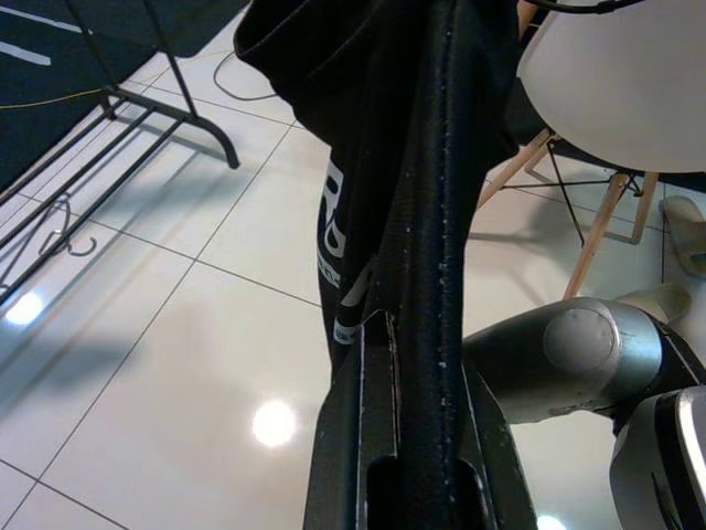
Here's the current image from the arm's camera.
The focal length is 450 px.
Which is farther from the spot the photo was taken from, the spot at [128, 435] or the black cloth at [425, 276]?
The spot at [128, 435] is the more distant one.
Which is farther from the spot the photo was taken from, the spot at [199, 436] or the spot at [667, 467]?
The spot at [199, 436] is the more distant one.
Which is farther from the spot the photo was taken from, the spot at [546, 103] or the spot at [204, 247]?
The spot at [204, 247] is the more distant one.
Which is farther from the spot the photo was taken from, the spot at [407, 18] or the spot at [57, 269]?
The spot at [57, 269] is the more distant one.
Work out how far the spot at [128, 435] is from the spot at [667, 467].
About 91.3 cm apart.
